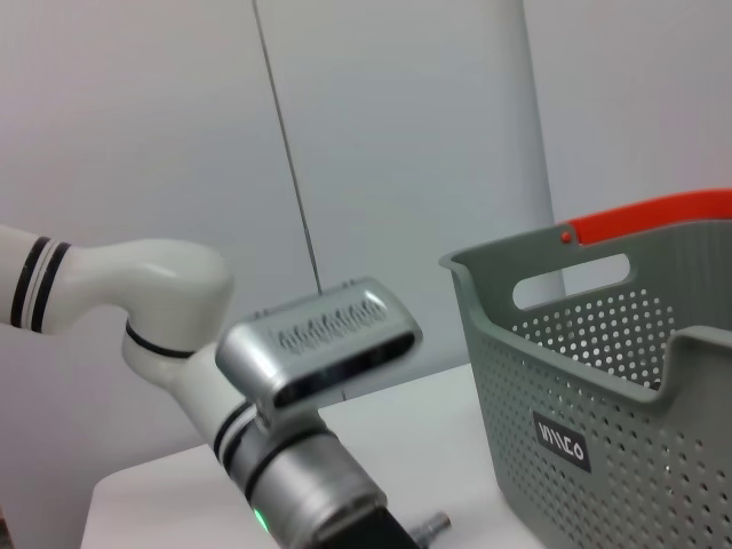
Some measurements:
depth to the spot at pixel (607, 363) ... 61.2 cm
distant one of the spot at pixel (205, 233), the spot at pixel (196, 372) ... the spot at pixel (205, 233)
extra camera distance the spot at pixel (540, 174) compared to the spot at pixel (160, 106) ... 12.7 cm
